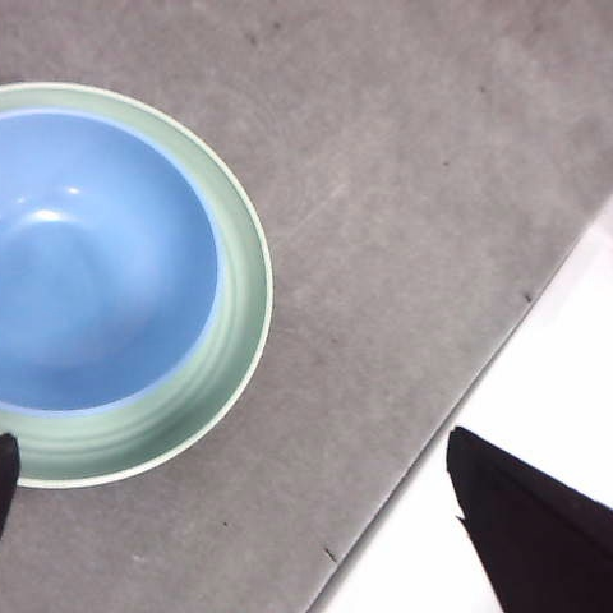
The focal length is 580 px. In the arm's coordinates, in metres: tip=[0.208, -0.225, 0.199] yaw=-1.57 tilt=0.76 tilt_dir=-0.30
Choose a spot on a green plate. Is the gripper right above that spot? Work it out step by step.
Green plate: pixel (68, 450)
Spot straight below the gripper: (140, 492)
Gap right in the picture ≈ -0.036 m
Gap up in the picture ≈ 0.018 m
Picture right, in the arm's axes = (cos(yaw), sin(yaw)) = (cos(-1.57), sin(-1.57)) = (0.001, -1.000)
Picture up, in the arm's axes = (-sin(yaw), cos(yaw)) = (1.000, 0.001)
Move = gap right × picture right + gap up × picture up = -0.036 × (0.001, -1.000) + 0.018 × (1.000, 0.001) = (0.018, 0.036) m
Goal = tip + move = (0.208, -0.225) + (0.018, 0.036) = (0.226, -0.189) m
Length of the move = √(0.018² + 0.036²) = 0.040 m
Lined up (within 0.02 m)? 0.040 ≥ 0.02, so no
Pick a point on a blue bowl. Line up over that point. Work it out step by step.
Blue bowl: pixel (49, 245)
Spot straight below the gripper: (140, 492)
Gap right in the picture ≈ -0.055 m
Gap up in the picture ≈ 0.119 m
Picture right, in the arm's axes = (cos(yaw), sin(yaw)) = (cos(-1.57), sin(-1.57)) = (0.001, -1.000)
Picture up, in the arm's axes = (-sin(yaw), cos(yaw)) = (1.000, 0.001)
Move = gap right × picture right + gap up × picture up = -0.055 × (0.001, -1.000) + 0.119 × (1.000, 0.001) = (0.119, 0.055) m
Goal = tip + move = (0.208, -0.225) + (0.119, 0.055) = (0.327, -0.170) m
Length of the move = √(0.119² + 0.055²) = 0.131 m
Lined up before moving (within 0.02 m)? 0.131 ≥ 0.02, so no
